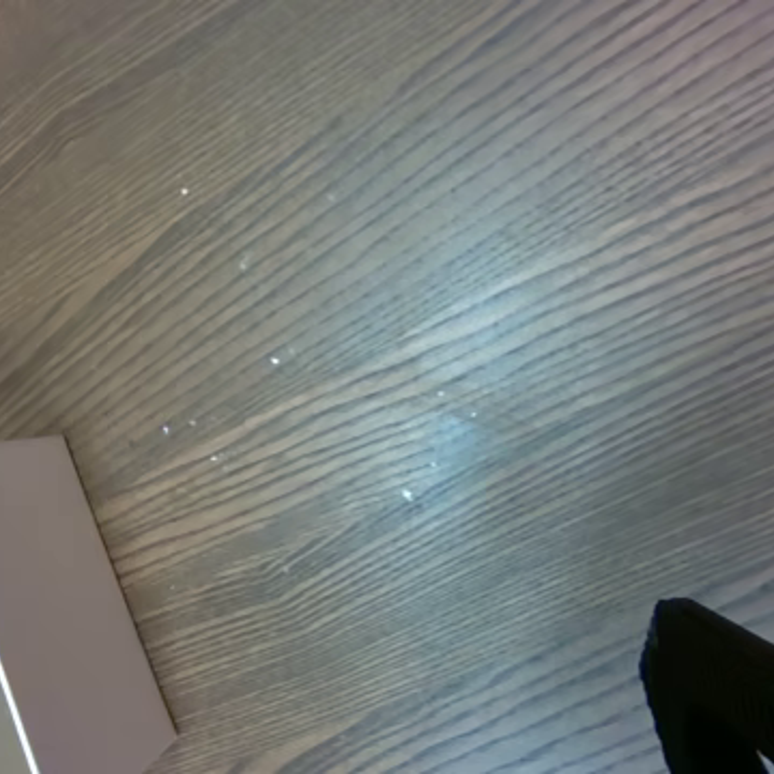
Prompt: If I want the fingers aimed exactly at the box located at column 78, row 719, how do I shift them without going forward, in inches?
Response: left 4.3 inches and down 8.3 inches

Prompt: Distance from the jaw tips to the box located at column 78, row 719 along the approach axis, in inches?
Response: 6.3 inches

